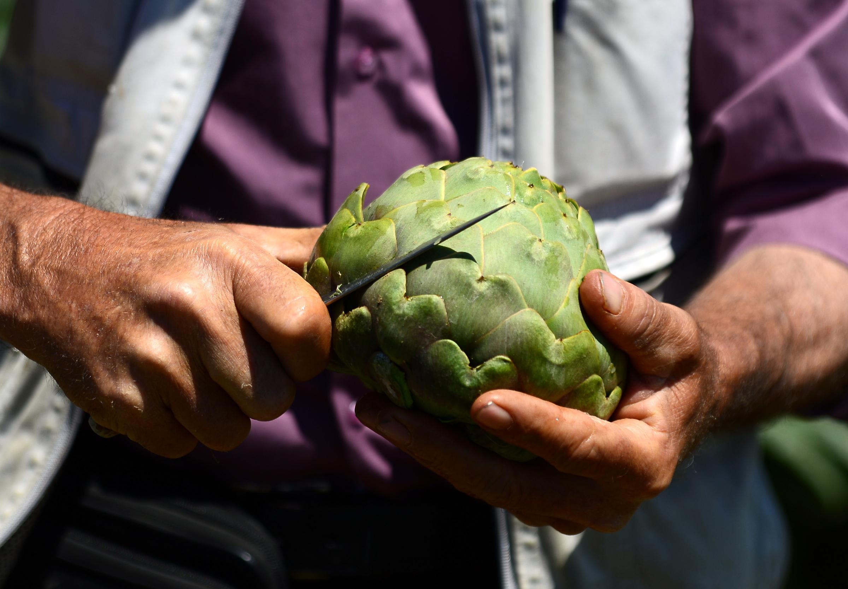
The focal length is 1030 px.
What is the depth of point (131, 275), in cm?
39.1
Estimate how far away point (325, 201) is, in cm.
53.3
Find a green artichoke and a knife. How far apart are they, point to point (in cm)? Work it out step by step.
Green artichoke: at (469, 293), depth ≈ 36.8 cm
Knife: at (405, 258), depth ≈ 37.2 cm
Difference in the image plane ≈ 2.6 cm
Depth difference = 37.2 - 36.8 = 0.4 cm
Straight-line distance = √(difference in the image plane² + depth difference²) = √(2.6² + 0.4²) = 2.6 cm
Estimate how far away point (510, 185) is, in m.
0.393
